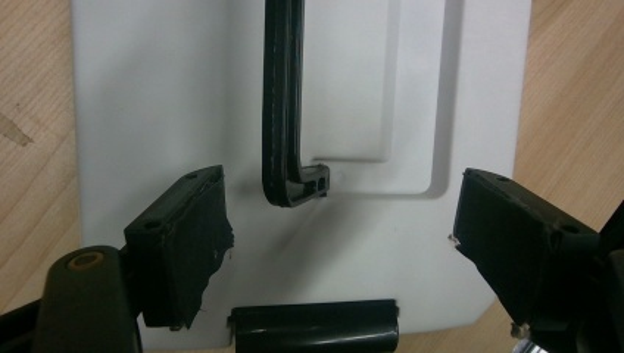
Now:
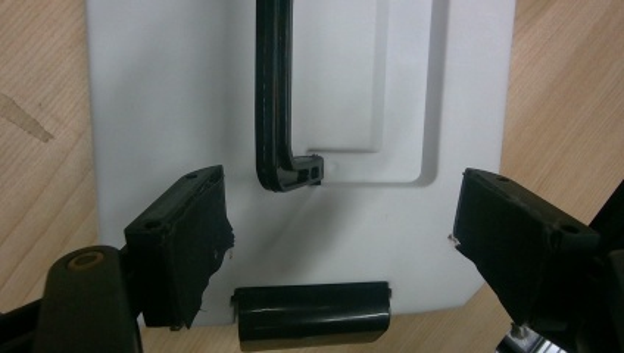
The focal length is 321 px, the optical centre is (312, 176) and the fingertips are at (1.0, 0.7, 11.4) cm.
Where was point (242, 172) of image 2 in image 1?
[244, 182]
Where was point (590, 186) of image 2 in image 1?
[598, 196]
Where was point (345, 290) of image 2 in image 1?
[350, 308]
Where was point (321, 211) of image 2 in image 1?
[326, 223]
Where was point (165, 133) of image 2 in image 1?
[159, 137]
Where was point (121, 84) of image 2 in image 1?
[110, 84]
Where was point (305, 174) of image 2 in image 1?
[312, 186]
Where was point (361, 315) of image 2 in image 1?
[367, 335]
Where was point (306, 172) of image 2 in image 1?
[313, 184]
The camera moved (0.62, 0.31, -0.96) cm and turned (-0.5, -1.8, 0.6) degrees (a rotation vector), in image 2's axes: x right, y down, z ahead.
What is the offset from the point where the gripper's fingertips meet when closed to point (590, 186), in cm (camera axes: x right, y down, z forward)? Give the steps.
Same point in image 1: (598, 196)
Lens distortion: small
Without the rotation = (598, 196) rotated by (0.5, 1.8, -0.6) degrees = (617, 191)
Disparity in x = 617 − 590 = 27 px
Pixels from centre = 617 − 312 = 305 px
Depth = (focal length × move right − pixels from centre × move ahead) / disparity = (321 × 0.62 − 305 × (-0.96)) / 27 = (199.02 − (-292.8)) / 27 = 491.82 / 27 = 18.2 cm
Right of the camera ≈ 16.0 cm
Down from the camera ≈ 0.5 cm
From the fingertips = (right, down, depth) − fingertips = (16.0, 0.5, 18.2) − (1.0, 0.7, 11.4) = (15.0, -0.2, 6.8) cm
Would closing now pinch that exact spot? no
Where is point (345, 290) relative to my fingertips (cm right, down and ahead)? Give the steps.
Same point in image 1: (350, 308)
Lens distortion: small
Without the rotation = (350, 308) rotated by (0.5, 1.8, -0.6) degrees = (361, 305)
Disparity in x = 361 − 345 = 16 px
Pixels from centre = 361 − 312 = 49 px
Depth = (focal length × move right − pixels from centre × move ahead) / disparity = (321 × 0.62 − 49 × (-0.96)) / 16 = (199.02 − (-47.04)) / 16 = 246.06 / 16 = 15.4 cm
Right of the camera = (x − centre x) × depth / focal length = (345 − 312) × 15.4 / 321 = 1.6 cm
Down from the camera = (y − centre y) × depth / focal length = (290 − 176) × 15.4 / 321 = 5.5 cm
From the fingertips = (right, down, depth) − fingertips = (1.6, 5.5, 15.4) − (1.0, 0.7, 11.4) = (0.6, 4.8, 4.0) cm
Would closing now pinch that exact spot? no
